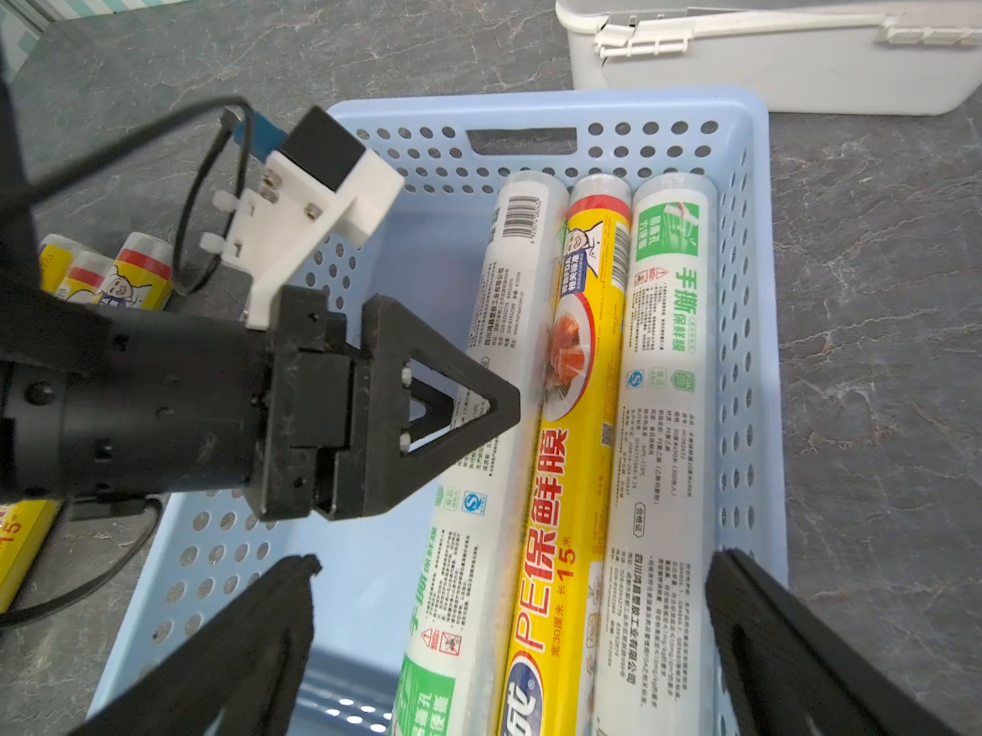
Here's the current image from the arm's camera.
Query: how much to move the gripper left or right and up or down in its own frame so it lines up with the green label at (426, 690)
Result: left 3.6 cm / down 11.7 cm
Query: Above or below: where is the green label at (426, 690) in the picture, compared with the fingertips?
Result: below
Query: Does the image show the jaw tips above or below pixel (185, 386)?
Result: below
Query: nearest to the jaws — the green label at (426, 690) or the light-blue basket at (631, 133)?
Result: green label
